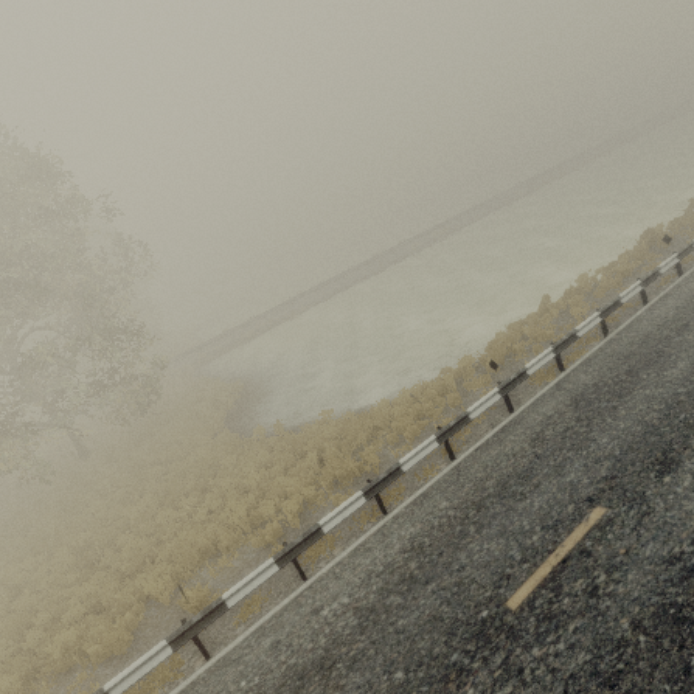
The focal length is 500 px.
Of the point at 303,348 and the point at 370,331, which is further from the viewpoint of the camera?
the point at 303,348

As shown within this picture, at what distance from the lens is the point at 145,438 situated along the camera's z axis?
24.0 meters

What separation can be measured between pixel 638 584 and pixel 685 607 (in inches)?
23.0

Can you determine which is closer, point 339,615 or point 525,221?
point 339,615

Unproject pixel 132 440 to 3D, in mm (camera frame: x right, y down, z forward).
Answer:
(-10301, 4484, 25236)

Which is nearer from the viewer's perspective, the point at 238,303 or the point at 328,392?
the point at 328,392

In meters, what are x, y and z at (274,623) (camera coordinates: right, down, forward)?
(-1.23, 4.79, 8.97)

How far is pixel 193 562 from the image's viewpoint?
40.0 feet

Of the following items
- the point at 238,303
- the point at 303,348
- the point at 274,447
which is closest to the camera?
the point at 274,447

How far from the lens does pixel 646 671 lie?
542 centimetres

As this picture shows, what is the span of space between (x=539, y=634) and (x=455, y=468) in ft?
14.8

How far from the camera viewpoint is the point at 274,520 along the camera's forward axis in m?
11.8

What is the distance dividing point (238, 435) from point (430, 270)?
22.6 meters

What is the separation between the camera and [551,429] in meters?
10.3

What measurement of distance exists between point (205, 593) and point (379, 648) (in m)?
4.85

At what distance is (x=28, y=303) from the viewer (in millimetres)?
21244

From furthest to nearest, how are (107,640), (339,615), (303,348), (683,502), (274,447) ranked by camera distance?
(303,348)
(274,447)
(107,640)
(339,615)
(683,502)

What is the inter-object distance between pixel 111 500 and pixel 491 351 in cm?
1378

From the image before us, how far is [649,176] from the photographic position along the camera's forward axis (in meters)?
34.8
